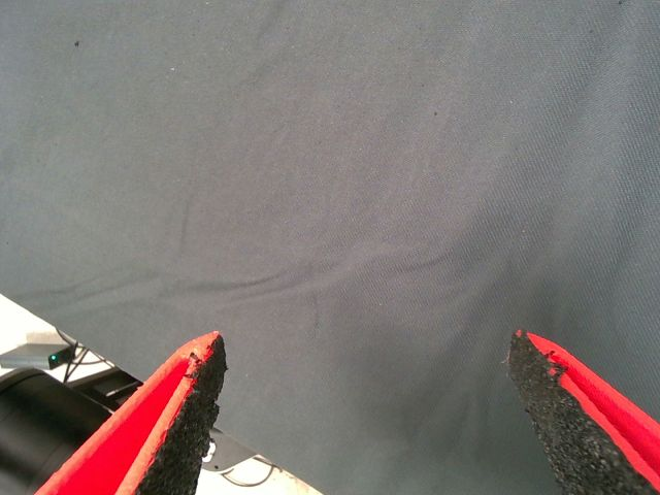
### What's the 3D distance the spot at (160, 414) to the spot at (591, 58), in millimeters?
179 mm

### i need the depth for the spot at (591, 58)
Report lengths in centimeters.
14.6 cm

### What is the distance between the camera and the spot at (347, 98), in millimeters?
166 mm

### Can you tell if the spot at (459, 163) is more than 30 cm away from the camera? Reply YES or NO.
NO

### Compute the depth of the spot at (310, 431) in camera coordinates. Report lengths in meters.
0.197 m

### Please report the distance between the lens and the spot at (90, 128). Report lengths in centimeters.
19.4 cm

